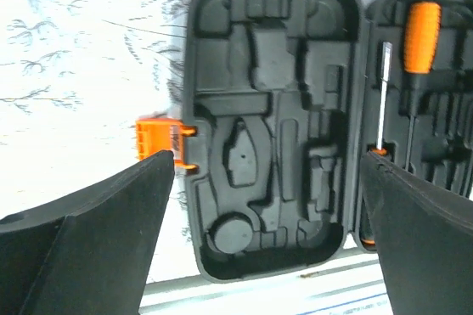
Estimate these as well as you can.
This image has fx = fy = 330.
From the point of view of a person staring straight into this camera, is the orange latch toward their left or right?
right
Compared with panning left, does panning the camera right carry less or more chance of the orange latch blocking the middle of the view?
less
